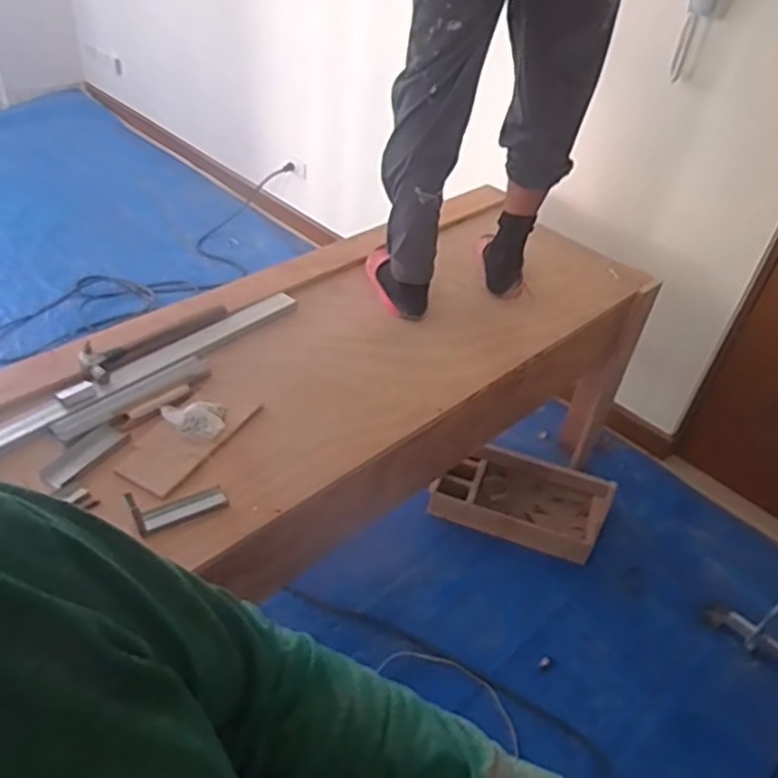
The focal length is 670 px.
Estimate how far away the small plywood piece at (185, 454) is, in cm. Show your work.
Opposite edges: (154, 496), (258, 403)
Actual span across the line of sight ≈ 25.0 cm
Span in the image = √((258 - 154)² + (496 - 403)²) = 140 px
Distance from the camera = focal length × actual span / span in the image = 670 × 25.0 / 140 = 119.6 cm
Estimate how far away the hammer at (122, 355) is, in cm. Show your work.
Opposite edges: (78, 353), (227, 314)
Actual span across the line of sight ≈ 31.3 cm
Span in the image = √((227 - 78)² + (353 - 314)²) = 154 px
Distance from the camera = focal length × actual span / span in the image = 670 × 31.3 / 154 = 136.2 cm
